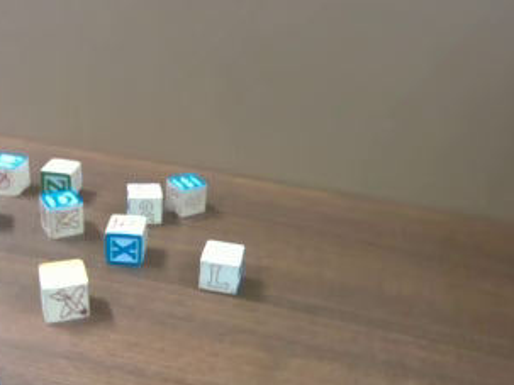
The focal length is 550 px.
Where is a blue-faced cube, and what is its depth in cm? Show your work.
Pixel: (124, 233)
Opposite edges: (126, 216), (126, 265)
Size in pixels = 265 - 216 = 49 px
Actual size ~ 4.0 cm
Distance = focal length * actual size / size in pixels = 550 * 4.0 / 49 = 44.9 cm
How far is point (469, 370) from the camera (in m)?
0.38
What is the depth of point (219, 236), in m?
0.51
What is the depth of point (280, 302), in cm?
42.9
